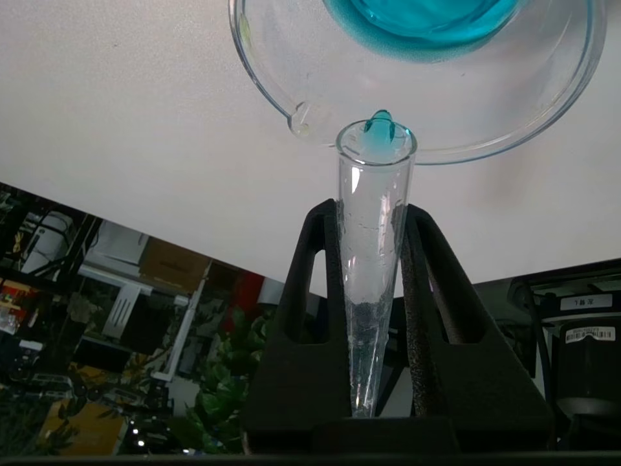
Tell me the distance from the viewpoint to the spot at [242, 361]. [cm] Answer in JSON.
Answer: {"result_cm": 226.5}
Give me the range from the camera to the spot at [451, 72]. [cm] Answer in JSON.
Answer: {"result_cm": 15.4}
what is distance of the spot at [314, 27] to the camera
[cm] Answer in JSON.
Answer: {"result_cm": 14.5}
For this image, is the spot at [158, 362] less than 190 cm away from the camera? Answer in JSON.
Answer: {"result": false}
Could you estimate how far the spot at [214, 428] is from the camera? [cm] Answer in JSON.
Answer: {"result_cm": 220.6}
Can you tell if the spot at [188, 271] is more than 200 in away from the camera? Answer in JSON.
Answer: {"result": false}
